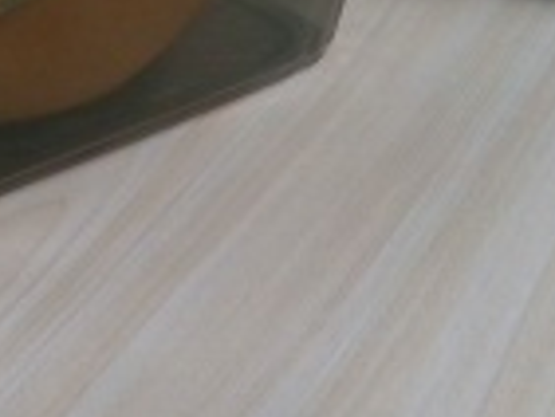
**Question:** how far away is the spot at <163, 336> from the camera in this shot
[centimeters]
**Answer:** 21.8

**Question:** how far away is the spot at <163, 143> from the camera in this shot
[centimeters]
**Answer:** 28.1

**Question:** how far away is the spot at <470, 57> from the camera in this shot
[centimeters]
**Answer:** 34.1

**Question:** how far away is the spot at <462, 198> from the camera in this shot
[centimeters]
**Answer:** 27.5

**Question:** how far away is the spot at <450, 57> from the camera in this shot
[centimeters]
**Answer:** 34.0

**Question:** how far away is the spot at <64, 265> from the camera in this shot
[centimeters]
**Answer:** 23.3

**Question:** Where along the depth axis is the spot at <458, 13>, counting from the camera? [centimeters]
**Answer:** 36.5

